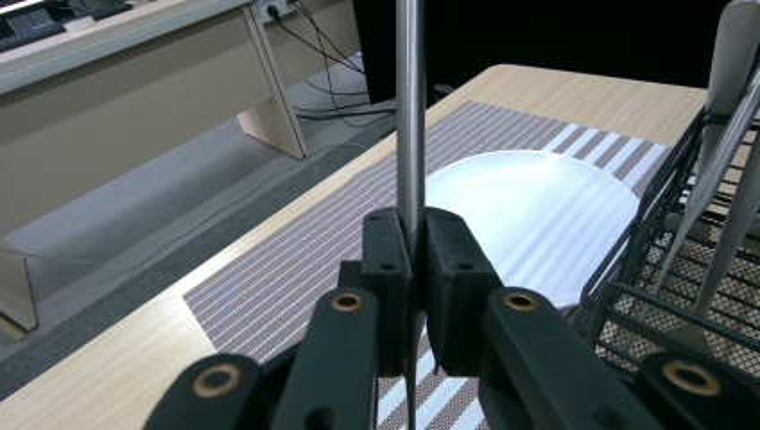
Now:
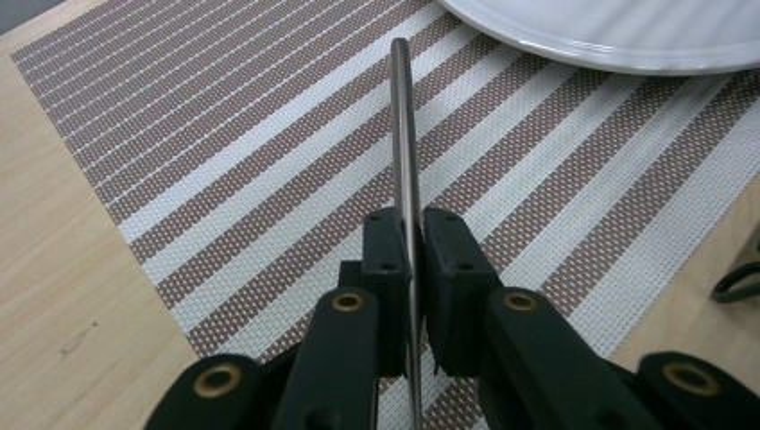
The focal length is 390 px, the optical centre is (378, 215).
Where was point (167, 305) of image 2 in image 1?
out of view
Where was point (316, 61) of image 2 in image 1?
hidden
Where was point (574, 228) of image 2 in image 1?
hidden
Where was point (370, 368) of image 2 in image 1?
on the gripper
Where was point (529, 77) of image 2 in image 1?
hidden
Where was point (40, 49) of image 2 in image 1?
[198, 292]
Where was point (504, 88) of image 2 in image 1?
hidden
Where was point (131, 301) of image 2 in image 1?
out of view
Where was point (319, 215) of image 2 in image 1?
hidden
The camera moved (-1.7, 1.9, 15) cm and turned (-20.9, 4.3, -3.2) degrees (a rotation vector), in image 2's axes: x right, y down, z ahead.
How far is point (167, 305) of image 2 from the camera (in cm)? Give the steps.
In image 1: out of view, so can't triangulate
Depth ≈ 13.1 cm
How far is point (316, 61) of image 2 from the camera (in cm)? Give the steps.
In image 1: hidden, so can't triangulate
Depth ≈ 18.1 cm
